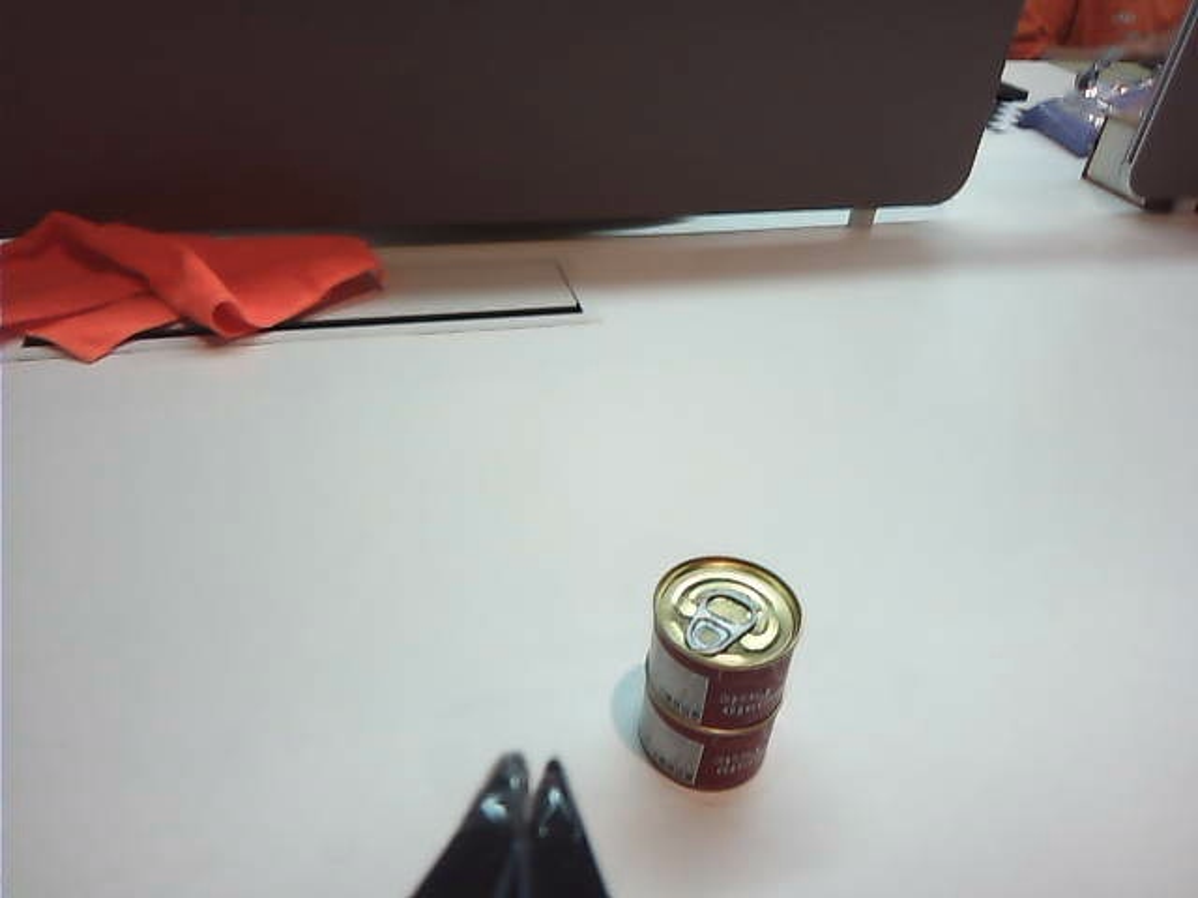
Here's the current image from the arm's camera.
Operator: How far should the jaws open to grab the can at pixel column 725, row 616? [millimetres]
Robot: 48 mm
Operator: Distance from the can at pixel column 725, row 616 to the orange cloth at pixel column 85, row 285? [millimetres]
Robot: 541 mm
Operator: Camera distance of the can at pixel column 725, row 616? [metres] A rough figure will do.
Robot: 0.31 m
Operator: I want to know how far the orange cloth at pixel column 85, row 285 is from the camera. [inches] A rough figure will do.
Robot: 24 in
